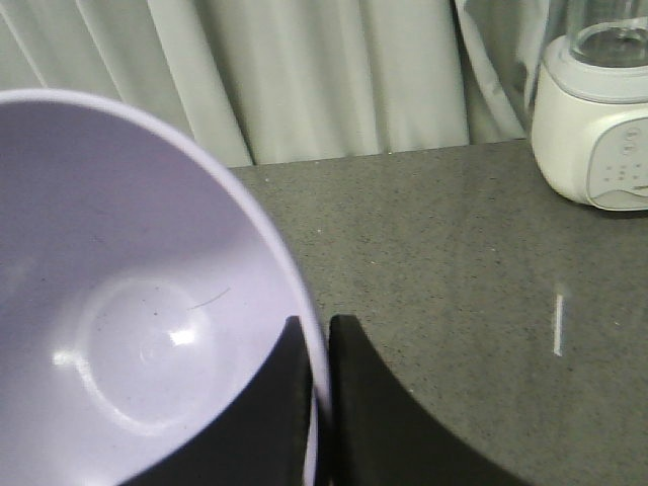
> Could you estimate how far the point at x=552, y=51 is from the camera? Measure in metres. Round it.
Its depth is about 0.64m.
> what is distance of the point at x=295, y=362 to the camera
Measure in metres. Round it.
About 0.09m.
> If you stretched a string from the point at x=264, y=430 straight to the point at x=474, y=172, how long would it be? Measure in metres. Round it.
About 0.74m.
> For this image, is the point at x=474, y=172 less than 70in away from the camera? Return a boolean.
True
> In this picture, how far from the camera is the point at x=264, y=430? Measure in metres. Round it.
Looks like 0.07m.
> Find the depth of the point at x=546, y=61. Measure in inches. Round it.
The camera is 25in from the point at x=546, y=61.
